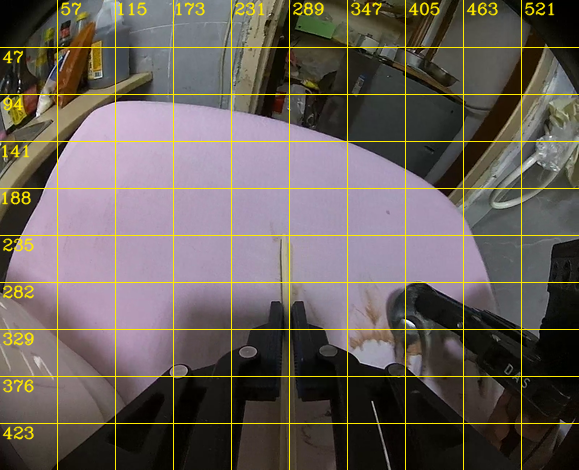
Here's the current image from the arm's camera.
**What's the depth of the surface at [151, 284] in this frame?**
113mm

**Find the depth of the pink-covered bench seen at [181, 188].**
141mm

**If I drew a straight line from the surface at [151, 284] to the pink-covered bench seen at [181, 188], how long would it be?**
70mm

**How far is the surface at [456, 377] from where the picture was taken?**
126mm

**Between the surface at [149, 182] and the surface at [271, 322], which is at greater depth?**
the surface at [149, 182]

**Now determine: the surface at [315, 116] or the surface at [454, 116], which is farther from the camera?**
the surface at [315, 116]

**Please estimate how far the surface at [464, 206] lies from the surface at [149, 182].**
815mm

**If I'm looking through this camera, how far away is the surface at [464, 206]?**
554mm

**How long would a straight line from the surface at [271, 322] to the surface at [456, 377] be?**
173mm

